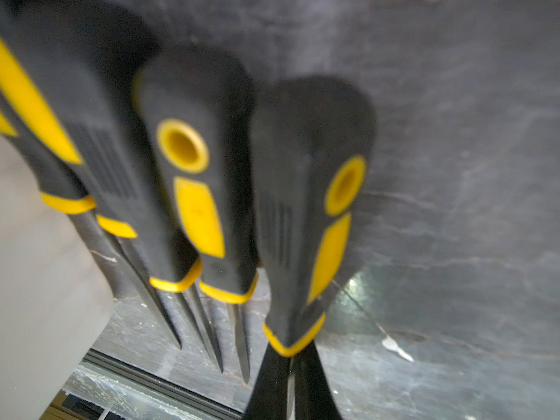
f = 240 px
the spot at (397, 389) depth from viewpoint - 10.0 centimetres
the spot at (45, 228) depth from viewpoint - 7.8 centimetres
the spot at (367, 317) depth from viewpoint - 7.7 centimetres
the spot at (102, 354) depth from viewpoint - 23.3 centimetres
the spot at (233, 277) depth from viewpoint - 6.4 centimetres
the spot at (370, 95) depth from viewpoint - 4.0 centimetres
